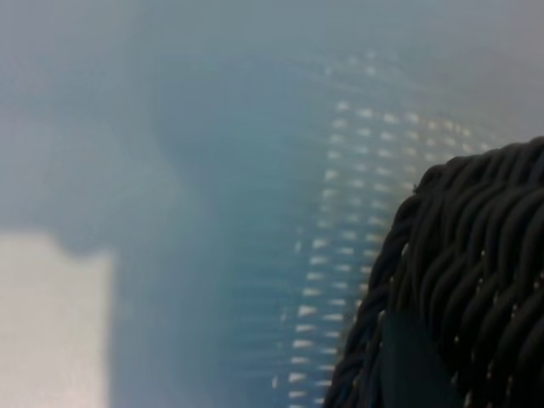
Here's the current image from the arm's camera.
Looking at pixel [523, 17] and pixel [371, 19], the one further back is pixel [523, 17].
From the lens, pixel [423, 14] is about 4.2 inches away.
The estimated distance from pixel [423, 14] to pixel [371, 19] is 0.7 inches.
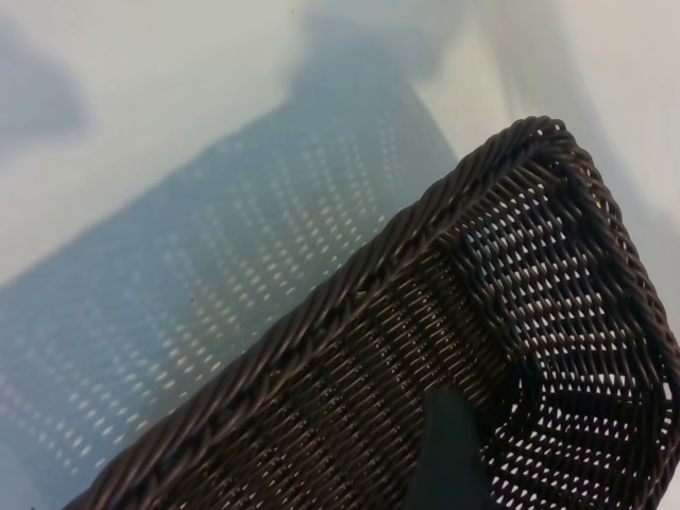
Looking at pixel [549, 306] and pixel [79, 197], the one further back is pixel [549, 306].
From the lens, pixel [46, 221] is about 7.1 inches away.
The estimated distance from pixel [63, 90] to pixel [549, 306] is 8.6 inches.
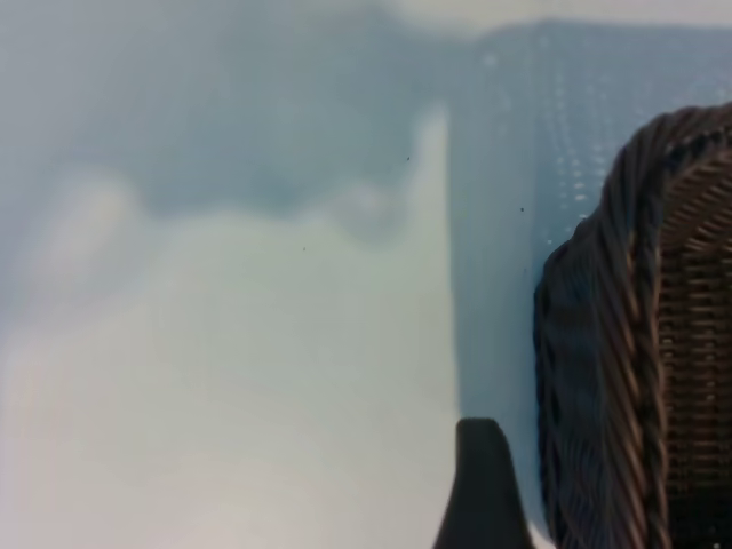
From the lens, pixel [280, 466] is about 8.2 inches away.
The estimated distance from pixel [331, 305] to pixel [280, 466] is 2.3 inches.
